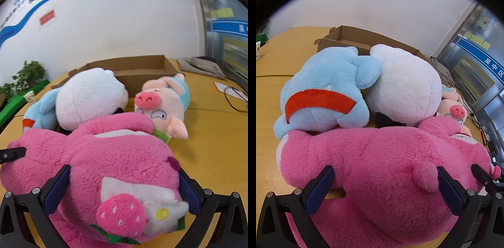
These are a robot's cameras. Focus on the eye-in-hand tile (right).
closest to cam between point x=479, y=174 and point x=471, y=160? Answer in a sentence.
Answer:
Comparing point x=479, y=174 with point x=471, y=160, the nearer to the camera is point x=479, y=174.
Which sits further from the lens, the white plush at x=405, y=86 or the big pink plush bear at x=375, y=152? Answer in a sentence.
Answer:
Between the white plush at x=405, y=86 and the big pink plush bear at x=375, y=152, the one that lies farther from the camera is the white plush.
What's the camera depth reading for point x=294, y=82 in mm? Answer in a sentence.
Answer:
Relative to the camera, point x=294, y=82 sits at a depth of 109 millimeters.
